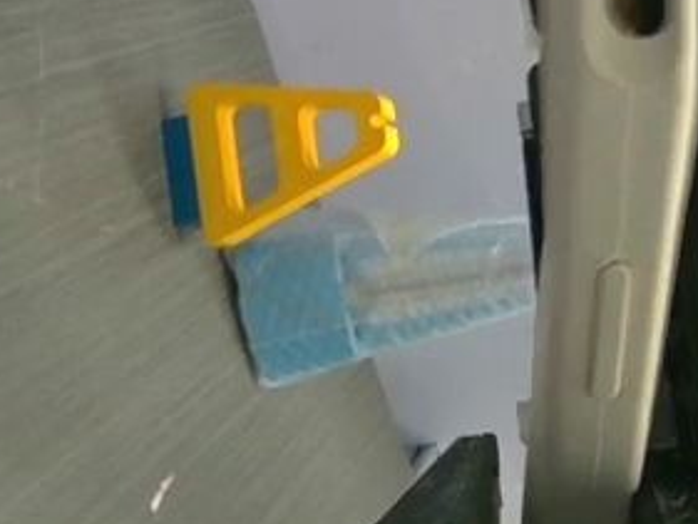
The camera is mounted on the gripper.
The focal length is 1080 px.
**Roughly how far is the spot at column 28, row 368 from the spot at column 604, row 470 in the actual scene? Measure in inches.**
about 18.1 in

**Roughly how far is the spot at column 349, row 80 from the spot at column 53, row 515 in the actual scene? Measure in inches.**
about 16.6 in

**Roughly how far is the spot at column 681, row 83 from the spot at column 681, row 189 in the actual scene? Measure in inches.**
about 0.5 in

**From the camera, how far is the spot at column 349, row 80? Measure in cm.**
about 84.4 cm

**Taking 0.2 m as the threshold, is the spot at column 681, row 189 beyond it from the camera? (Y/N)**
N

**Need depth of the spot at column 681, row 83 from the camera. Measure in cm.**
about 10.4 cm

